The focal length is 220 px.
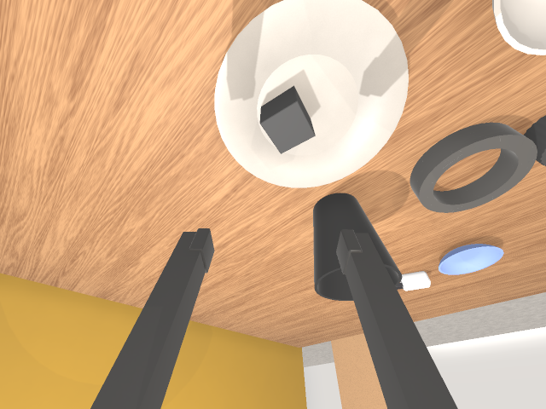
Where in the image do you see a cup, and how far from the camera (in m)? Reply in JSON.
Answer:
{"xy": [326, 239], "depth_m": 0.237}

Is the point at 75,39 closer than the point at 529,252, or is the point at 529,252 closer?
the point at 75,39

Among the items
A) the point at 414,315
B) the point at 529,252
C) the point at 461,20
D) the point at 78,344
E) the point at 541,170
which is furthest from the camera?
the point at 414,315

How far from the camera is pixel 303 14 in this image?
0.147m

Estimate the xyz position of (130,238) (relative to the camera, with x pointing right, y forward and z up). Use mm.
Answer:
(-222, 346, -52)

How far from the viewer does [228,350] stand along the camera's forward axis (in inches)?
26.10

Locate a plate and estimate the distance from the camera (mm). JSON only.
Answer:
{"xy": [329, 81], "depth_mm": 185}

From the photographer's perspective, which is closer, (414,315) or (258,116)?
(258,116)

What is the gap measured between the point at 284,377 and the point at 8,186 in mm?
858

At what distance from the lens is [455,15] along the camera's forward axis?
0.159m

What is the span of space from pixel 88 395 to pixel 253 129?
58.7 cm

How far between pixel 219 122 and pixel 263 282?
0.353 metres

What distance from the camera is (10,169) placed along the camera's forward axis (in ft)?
0.825

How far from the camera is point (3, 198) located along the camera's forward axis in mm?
284

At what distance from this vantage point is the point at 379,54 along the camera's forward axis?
16.5 centimetres

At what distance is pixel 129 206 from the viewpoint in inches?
11.64

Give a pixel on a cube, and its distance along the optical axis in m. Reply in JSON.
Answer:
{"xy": [287, 120], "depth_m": 0.175}

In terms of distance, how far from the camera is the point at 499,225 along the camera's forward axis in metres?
0.332

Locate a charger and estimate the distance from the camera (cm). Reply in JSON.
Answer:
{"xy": [414, 281], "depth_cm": 41.9}

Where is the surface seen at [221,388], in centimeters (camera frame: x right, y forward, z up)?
(-13.8, 59.7, -49.4)

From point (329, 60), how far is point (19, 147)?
0.317 metres

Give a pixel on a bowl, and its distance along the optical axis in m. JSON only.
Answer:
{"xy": [469, 259], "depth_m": 0.393}
